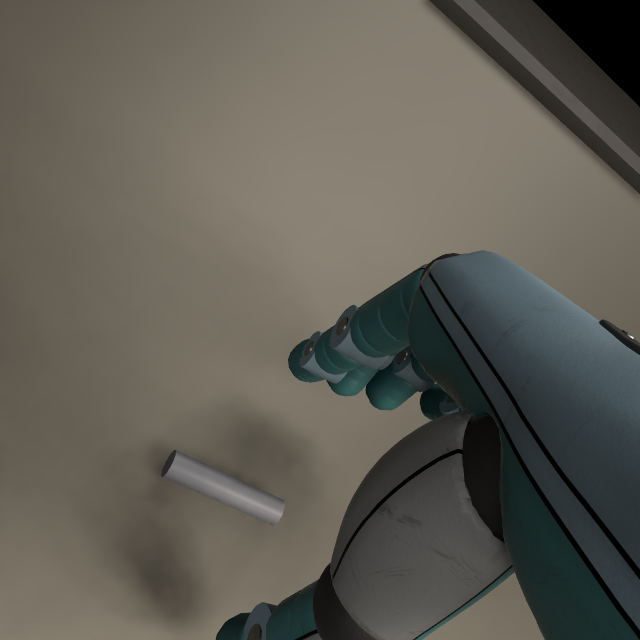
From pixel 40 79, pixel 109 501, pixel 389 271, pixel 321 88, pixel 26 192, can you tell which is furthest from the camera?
pixel 321 88

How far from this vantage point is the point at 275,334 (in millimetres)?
250

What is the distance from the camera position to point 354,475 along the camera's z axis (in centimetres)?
24.0

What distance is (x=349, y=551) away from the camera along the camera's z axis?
0.108 metres

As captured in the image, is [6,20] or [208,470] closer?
[208,470]

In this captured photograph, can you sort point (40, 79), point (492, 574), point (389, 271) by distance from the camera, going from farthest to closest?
point (389, 271)
point (40, 79)
point (492, 574)

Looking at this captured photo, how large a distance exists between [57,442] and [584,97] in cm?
388.9

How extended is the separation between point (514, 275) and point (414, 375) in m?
0.097

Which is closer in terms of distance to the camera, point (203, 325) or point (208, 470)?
point (208, 470)

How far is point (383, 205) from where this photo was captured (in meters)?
0.339

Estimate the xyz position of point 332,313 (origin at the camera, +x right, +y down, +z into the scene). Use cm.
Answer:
(0.6, -0.3, 27.5)

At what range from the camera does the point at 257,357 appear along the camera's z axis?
23.9 centimetres

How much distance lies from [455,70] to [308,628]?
474 mm

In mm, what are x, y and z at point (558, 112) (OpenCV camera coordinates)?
(240, -208, 572)

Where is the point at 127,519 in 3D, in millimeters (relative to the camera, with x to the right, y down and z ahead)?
(-62, 64, 183)

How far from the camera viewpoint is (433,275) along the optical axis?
0.135m

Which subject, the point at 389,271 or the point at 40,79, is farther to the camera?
the point at 389,271

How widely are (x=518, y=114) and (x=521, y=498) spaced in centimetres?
51.4

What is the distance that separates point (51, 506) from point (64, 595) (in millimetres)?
25

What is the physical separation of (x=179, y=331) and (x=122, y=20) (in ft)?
0.556

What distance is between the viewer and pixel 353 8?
16.92 inches

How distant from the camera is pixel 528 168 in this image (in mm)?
482

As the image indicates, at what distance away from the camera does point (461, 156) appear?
423 millimetres
